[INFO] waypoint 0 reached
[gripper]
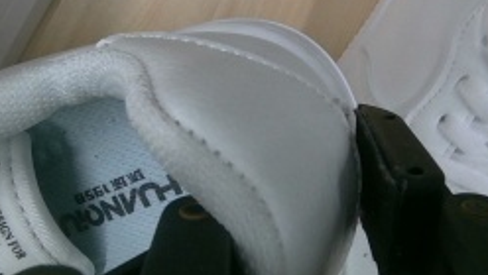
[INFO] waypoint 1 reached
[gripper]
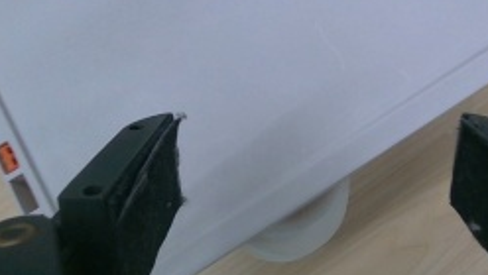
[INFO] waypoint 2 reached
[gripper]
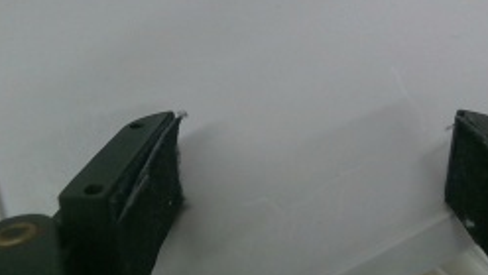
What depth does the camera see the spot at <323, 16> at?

approx. 13.1 centimeters

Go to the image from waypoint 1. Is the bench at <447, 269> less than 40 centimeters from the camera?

yes

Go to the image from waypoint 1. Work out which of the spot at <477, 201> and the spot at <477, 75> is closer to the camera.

the spot at <477, 201>

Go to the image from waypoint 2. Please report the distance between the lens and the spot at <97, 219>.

approx. 7.0 centimeters

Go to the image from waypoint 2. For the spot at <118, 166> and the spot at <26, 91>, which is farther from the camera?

the spot at <26, 91>

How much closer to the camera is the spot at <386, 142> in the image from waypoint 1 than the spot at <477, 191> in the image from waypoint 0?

2.0 centimeters

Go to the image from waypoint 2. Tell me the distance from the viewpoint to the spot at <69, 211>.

approx. 7.0 centimeters

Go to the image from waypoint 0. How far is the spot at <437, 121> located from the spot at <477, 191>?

approx. 3.1 centimeters

